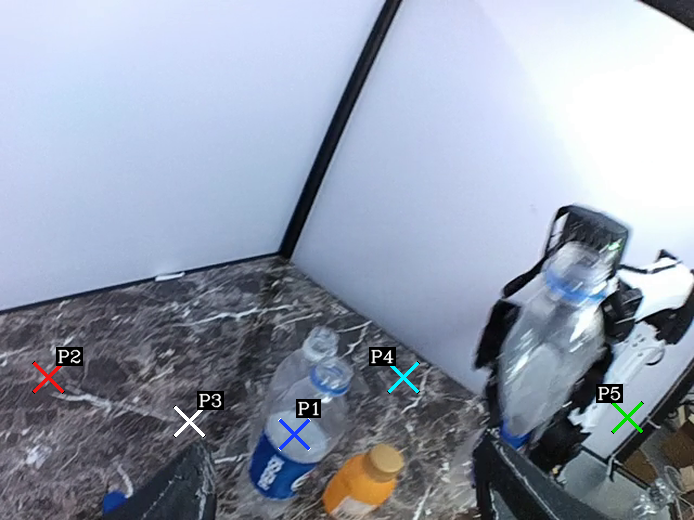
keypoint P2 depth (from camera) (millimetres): 360
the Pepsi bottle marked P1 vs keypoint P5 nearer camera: Pepsi bottle marked P1
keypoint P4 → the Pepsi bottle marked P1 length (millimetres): 458
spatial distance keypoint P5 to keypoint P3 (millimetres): 884
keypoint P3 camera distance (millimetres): 420
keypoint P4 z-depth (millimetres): 696
